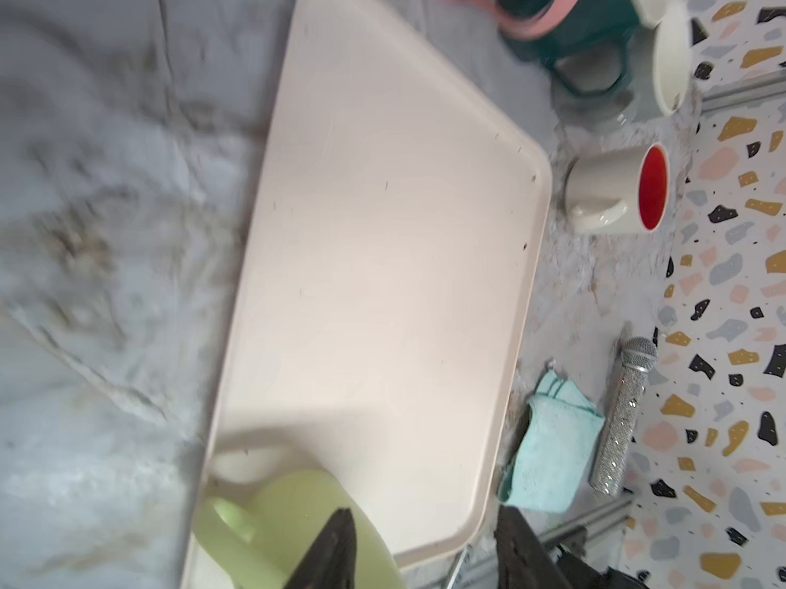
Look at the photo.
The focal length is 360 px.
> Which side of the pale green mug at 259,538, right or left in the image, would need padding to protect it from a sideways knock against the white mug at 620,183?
right
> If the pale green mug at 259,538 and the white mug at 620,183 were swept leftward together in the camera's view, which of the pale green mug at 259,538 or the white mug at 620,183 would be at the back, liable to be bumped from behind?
the white mug
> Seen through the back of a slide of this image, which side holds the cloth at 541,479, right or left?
left
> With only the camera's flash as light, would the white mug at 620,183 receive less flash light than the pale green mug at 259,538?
yes
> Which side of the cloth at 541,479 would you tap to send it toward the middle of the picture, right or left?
right
